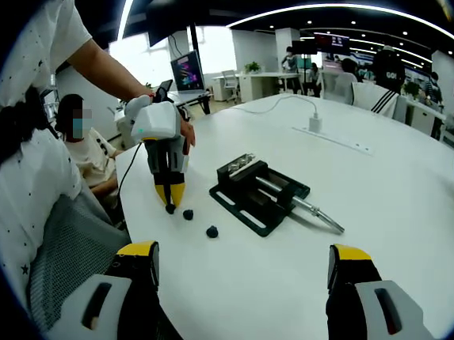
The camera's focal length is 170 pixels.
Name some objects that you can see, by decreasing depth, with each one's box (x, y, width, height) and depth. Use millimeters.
- gray mesh chair: [222, 70, 17, 34]; 3852 mm
- green potted plant: [244, 62, 17, 12]; 3638 mm
- white office desk: [212, 72, 91, 30]; 3476 mm
- gray mesh chair: [322, 72, 35, 32]; 1702 mm
- laptop: [171, 51, 34, 44]; 835 mm
- white office desk: [168, 91, 42, 24]; 807 mm
- white power adapter: [308, 107, 14, 27]; 507 mm
- white power strip: [292, 127, 81, 29]; 432 mm

